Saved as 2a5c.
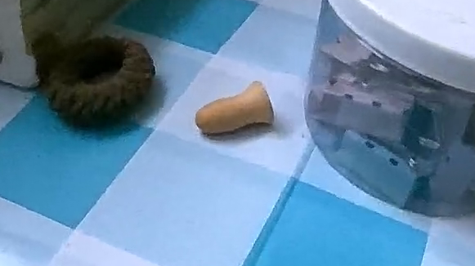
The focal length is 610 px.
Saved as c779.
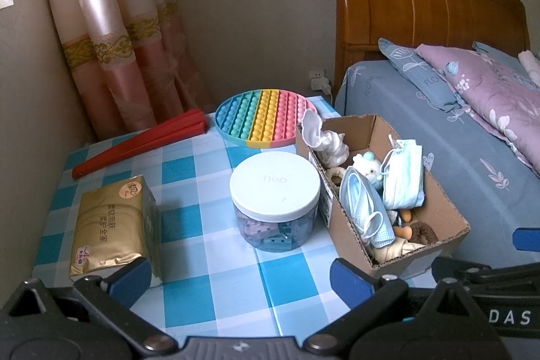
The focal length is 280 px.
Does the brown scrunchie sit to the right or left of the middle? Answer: Right
